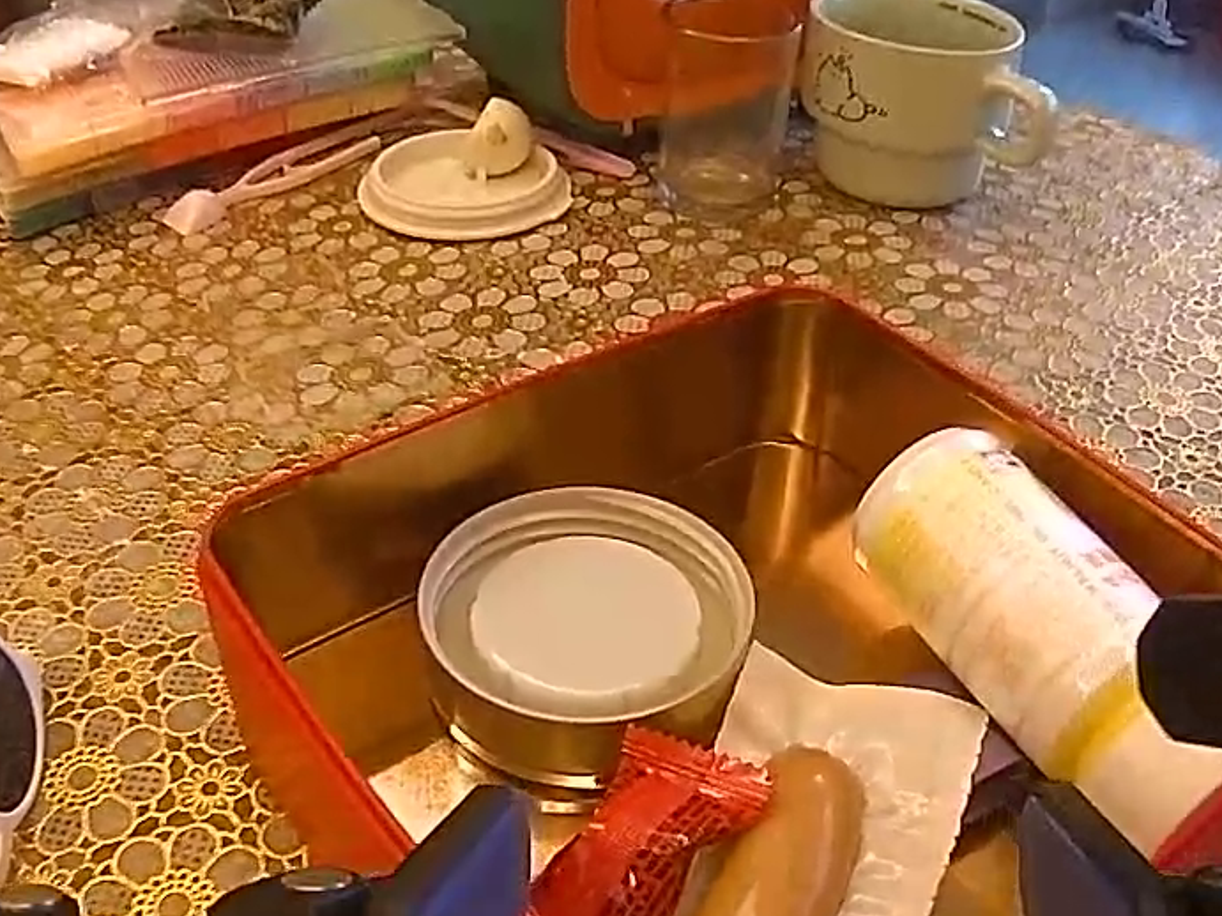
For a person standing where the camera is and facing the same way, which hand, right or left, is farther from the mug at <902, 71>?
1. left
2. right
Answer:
1
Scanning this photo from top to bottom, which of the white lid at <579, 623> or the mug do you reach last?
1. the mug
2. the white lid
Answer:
2
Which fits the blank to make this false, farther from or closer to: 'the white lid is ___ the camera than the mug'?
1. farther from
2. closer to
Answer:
1
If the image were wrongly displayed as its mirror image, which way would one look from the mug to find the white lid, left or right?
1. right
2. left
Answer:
1
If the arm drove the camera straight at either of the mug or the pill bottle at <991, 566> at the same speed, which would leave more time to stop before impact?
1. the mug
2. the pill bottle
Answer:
1
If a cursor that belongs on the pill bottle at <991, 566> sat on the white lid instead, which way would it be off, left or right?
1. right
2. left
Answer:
2
